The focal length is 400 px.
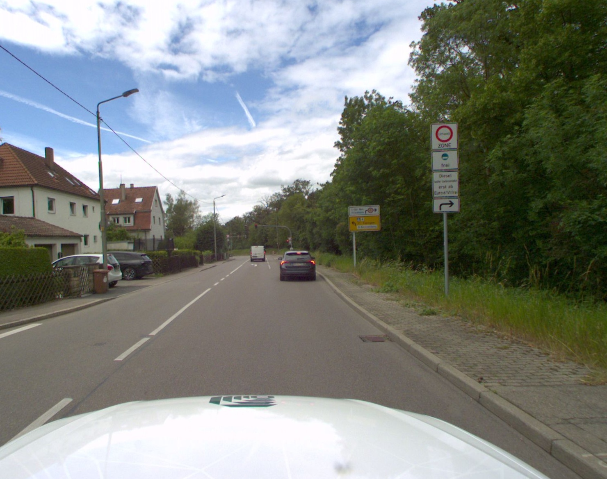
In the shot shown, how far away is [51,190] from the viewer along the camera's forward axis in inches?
1124

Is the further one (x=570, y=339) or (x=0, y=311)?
(x=0, y=311)

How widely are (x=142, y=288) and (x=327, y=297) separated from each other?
362 inches

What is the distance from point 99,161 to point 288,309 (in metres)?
10.5

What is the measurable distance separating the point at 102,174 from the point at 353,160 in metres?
15.0

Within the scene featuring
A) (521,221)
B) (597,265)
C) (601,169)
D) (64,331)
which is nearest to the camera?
(64,331)

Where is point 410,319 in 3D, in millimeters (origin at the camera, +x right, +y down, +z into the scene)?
(2070, 1609, 8577)

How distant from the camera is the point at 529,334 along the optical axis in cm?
625

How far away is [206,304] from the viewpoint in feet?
37.9

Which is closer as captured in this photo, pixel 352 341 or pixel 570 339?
pixel 570 339

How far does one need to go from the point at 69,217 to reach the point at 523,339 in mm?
34949

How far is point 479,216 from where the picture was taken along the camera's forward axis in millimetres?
18829

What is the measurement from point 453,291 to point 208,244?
5215 centimetres

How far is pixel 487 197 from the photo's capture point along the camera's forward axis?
20444 millimetres

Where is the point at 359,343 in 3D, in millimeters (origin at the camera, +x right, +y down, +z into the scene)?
(870, 1733, 6933)

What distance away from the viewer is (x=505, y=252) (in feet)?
62.5

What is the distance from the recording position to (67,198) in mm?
31632

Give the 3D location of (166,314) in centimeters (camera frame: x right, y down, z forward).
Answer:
(-351, 187, 960)

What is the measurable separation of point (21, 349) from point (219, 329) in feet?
11.8

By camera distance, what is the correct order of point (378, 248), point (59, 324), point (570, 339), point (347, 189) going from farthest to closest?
point (378, 248)
point (347, 189)
point (59, 324)
point (570, 339)

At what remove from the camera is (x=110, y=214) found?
55.8 meters

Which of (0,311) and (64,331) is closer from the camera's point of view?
(64,331)

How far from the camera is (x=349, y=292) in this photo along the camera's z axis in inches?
538
